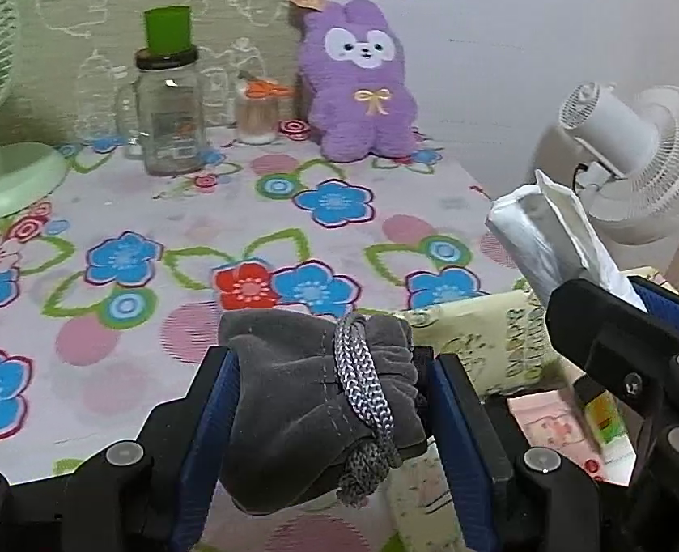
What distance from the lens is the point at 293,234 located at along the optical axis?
46.5cm

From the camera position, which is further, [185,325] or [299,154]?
[299,154]

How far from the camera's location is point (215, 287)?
399 mm

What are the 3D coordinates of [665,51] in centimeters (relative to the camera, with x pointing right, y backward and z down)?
(68.3, -79.3, -44.6)

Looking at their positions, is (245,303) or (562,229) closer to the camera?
(562,229)

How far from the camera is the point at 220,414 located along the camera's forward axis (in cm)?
10.0

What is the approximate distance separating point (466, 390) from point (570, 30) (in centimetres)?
84.4

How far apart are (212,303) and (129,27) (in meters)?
0.411

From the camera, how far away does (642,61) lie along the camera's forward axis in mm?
794

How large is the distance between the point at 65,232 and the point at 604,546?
1.654 feet

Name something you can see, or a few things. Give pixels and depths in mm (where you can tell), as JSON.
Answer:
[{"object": "grey drawstring pouch", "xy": [299, 426], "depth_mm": 109}, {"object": "flowered tablecloth", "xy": [129, 265], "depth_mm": 413}, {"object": "box", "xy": [486, 329], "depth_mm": 260}, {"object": "purple plush rabbit", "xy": [360, 91], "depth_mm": 558}, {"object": "glass jar", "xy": [165, 120]}]

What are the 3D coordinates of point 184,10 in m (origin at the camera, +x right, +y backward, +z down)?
(-0.162, -0.450, -0.275)

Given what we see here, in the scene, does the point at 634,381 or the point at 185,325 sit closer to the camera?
the point at 634,381

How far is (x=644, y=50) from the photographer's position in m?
0.780

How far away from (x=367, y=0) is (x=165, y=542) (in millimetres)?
683

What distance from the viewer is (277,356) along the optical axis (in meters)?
0.119

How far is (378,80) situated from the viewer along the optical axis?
56.3 centimetres

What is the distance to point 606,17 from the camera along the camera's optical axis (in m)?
0.717
